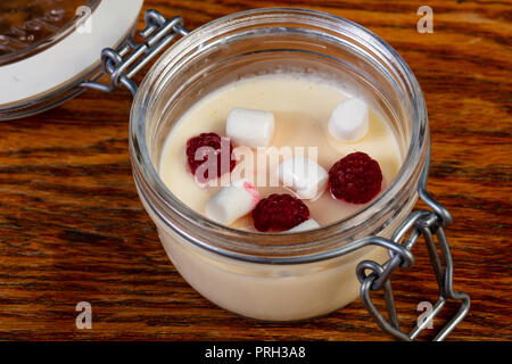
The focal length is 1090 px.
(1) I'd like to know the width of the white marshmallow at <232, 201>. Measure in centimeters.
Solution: 1.0 centimeters
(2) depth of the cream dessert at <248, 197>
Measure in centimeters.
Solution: 30.9 centimeters
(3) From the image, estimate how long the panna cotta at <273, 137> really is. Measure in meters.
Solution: 0.069 meters
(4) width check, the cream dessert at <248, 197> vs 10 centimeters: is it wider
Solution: nope
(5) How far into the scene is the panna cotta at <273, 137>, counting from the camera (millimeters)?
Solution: 331 millimeters
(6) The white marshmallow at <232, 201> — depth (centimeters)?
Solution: 30.6 centimeters
